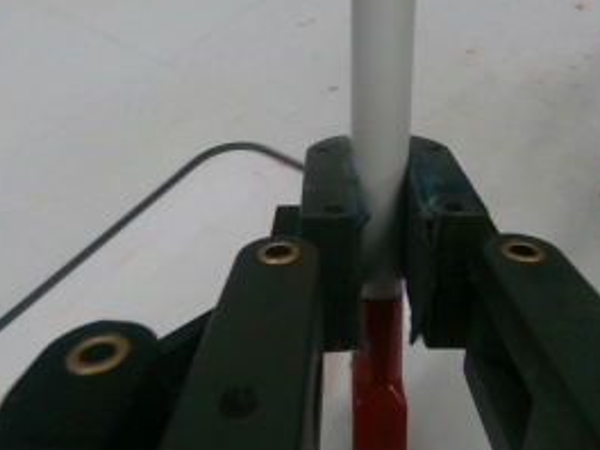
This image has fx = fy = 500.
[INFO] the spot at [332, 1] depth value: 10 inches
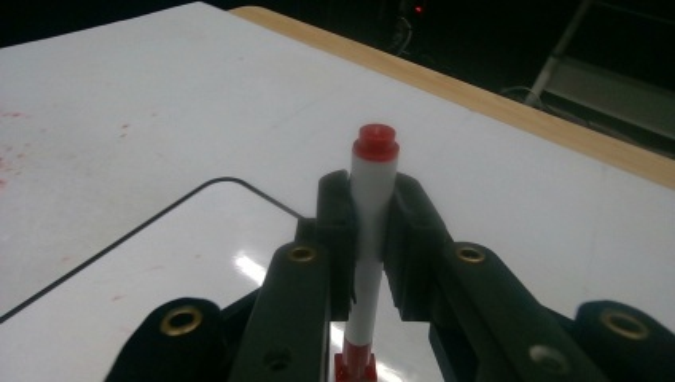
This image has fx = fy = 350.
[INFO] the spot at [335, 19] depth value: 53 inches
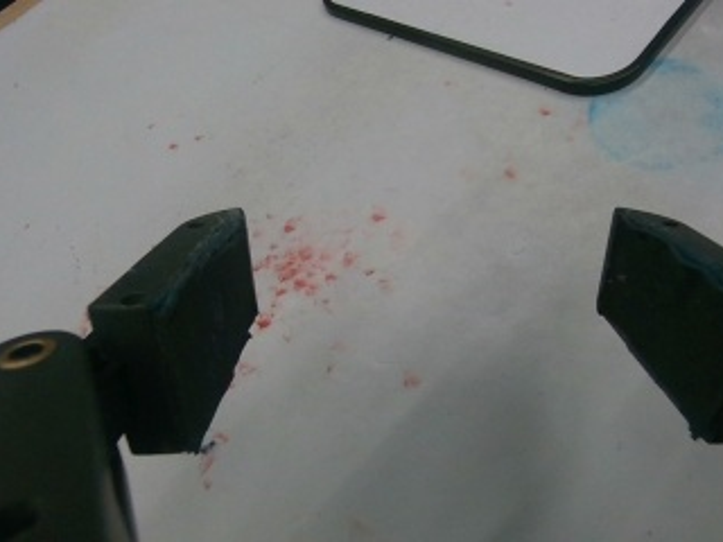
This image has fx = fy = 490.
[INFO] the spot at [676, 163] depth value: 6 inches
